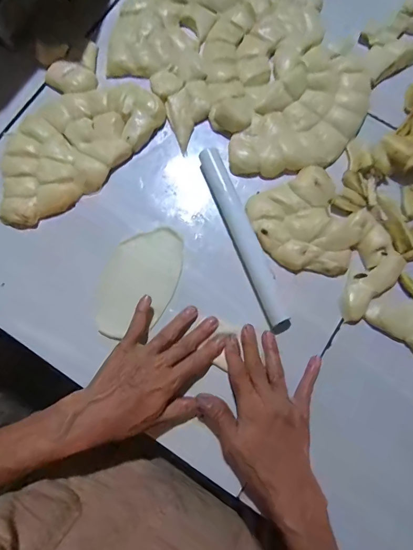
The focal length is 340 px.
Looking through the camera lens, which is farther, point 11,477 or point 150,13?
point 150,13

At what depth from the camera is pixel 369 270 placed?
0.411 meters

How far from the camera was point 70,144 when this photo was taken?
1.427ft

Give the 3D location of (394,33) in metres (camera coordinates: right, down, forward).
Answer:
(0.258, -0.331, 0.461)

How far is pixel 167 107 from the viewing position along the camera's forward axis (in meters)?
0.446

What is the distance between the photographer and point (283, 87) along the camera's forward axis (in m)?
0.437

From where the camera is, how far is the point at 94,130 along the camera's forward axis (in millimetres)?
441

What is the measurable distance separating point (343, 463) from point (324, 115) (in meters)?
0.557

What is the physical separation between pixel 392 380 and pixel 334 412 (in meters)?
0.125

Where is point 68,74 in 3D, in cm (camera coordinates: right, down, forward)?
(-18.6, -27.1, 45.5)

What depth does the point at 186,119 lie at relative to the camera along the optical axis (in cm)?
44.2

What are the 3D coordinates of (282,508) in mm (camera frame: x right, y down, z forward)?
(71, 216, 311)

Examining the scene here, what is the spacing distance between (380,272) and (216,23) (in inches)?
15.93

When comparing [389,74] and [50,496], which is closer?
[50,496]

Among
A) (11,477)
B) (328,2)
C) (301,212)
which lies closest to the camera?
(11,477)

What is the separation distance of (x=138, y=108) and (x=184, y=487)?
0.468 m

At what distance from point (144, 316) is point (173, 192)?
0.227 metres

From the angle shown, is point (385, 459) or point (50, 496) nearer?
point (50, 496)

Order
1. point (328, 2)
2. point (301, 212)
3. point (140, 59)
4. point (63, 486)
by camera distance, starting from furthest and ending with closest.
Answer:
point (328, 2) > point (140, 59) > point (301, 212) > point (63, 486)

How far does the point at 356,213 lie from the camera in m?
0.419

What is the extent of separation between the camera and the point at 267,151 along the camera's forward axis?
1.420 ft

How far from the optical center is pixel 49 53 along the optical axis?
0.493 metres

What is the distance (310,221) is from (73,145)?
1.033ft
